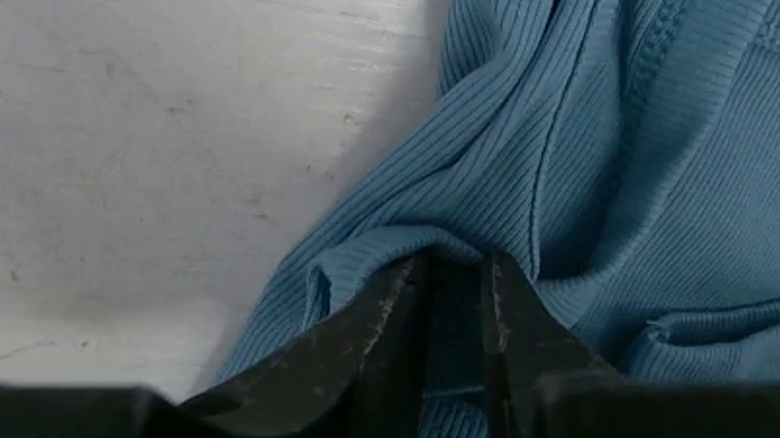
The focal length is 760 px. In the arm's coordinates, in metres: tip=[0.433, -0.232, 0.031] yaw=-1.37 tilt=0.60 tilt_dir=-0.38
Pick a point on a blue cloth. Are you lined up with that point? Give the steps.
Blue cloth: at (742, 156)
Where the gripper would land if lowered straight down: (452, 269)
Gap right in the image ≈ 0.070 m
Gap up in the image ≈ 0.013 m
Image right, in the arm's axes = (cos(yaw), sin(yaw)) = (cos(-1.37), sin(-1.37)) = (0.199, -0.980)
Image up, in the arm's axes = (-sin(yaw), cos(yaw)) = (0.980, 0.199)
Move = gap right * image right + gap up * image up = 0.070 * (0.199, -0.980) + 0.013 * (0.980, 0.199) = (0.027, -0.066) m
New position = tip + move = (0.433, -0.232) + (0.027, -0.066) = (0.460, -0.298) m
Distance to move = sqrt(0.027^2 + (-0.066)^2) = 0.071 m
Lined up (within 0.02 m)? 0.071 >= 0.02, so no
